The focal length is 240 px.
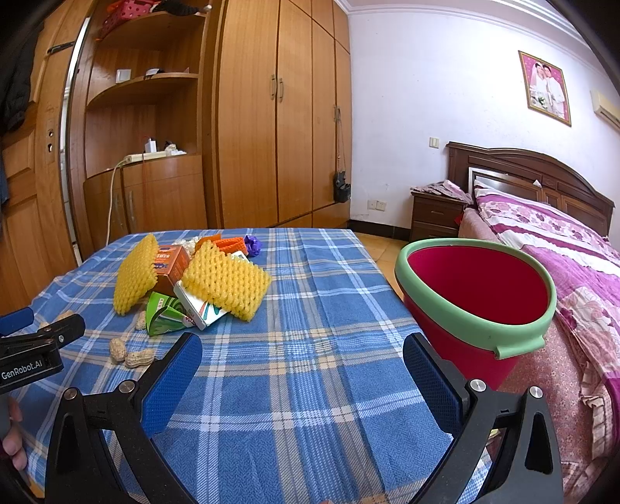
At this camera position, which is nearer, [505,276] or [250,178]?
[505,276]

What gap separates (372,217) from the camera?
2242mm

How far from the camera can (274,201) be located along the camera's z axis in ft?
4.092

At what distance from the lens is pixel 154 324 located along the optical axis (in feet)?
0.617

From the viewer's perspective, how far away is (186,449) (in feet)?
0.323

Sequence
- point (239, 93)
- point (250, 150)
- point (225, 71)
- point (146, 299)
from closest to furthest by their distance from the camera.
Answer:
point (146, 299)
point (225, 71)
point (239, 93)
point (250, 150)

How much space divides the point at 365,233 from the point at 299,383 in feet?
7.448

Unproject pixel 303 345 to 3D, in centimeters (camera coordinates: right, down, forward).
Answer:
(-0.1, 6.7, 19.3)

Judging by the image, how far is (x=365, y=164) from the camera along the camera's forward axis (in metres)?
2.074

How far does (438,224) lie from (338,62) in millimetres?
1600

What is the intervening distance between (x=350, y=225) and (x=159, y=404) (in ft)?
7.888

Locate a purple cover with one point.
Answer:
[562,248]

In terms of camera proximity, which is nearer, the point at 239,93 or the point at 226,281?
the point at 226,281

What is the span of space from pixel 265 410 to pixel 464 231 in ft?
5.373

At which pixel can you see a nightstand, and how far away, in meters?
(434, 213), 1.613 meters

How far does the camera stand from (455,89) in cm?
135.5

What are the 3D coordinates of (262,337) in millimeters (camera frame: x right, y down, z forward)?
(-37, 63, 201)

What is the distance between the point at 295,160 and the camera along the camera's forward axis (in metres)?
1.325

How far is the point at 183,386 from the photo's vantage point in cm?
8.3
